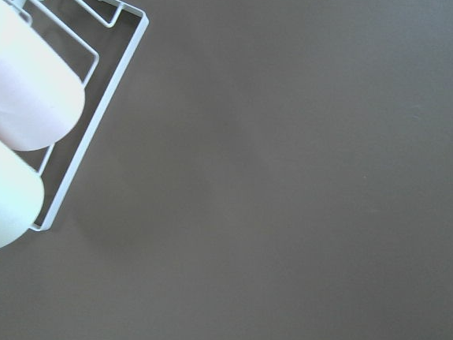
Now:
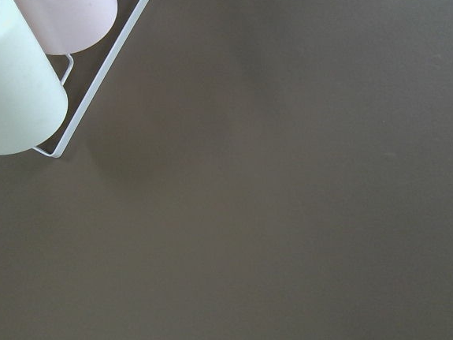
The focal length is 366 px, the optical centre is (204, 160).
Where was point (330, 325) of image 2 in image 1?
out of view
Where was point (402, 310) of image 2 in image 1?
out of view
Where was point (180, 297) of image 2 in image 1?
out of view
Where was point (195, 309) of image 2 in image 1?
out of view
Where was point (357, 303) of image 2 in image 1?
out of view
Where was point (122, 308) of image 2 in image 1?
out of view
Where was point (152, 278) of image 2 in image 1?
out of view
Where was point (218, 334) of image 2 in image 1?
out of view
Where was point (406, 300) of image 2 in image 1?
out of view
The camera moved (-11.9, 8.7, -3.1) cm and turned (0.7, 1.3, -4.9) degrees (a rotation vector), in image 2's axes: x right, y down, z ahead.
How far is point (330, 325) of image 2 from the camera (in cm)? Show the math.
Match in image 1: out of view, so can't triangulate
Estimated depth ≈ 35.9 cm
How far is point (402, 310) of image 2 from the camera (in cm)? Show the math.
Match in image 1: out of view, so can't triangulate
Estimated depth ≈ 35.9 cm
